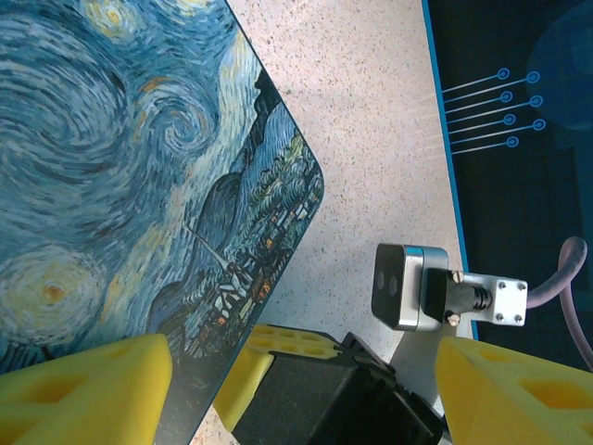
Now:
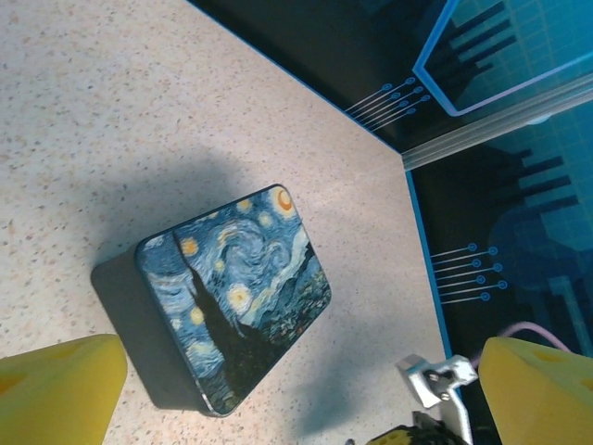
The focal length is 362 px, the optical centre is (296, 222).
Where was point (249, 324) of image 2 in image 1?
hidden
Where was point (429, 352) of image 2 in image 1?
[439, 221]
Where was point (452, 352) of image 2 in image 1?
[461, 211]
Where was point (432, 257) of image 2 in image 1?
[444, 92]
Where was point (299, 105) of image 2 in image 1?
out of view
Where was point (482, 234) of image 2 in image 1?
[520, 53]
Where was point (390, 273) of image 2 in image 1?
[397, 124]
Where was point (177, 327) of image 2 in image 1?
out of view
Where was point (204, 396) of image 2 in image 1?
out of view
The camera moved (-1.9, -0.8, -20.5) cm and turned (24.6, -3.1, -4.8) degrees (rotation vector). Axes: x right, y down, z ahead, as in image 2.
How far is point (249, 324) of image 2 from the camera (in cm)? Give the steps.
Match in image 1: hidden, so can't triangulate
Depth ≈ 27.2 cm
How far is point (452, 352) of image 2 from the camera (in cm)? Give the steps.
Match in image 1: (461, 211)
Lens distortion: small
Corrected for the turn = (461, 211) rotated by (-24.6, 3.1, 4.8) degrees = (496, 394)
Disparity in x = 496 − 452 = 44 px
Pixels from centre = 496 − 296 = 200 px
Depth = (focal length × move right − pixels from centre × move ahead) / disparity = (362 × (-1.9) − 200 × (-20.5)) / 44 = (-687.8 − (-4100)) / 44 = 3412.2 / 44 = 77.5 cm
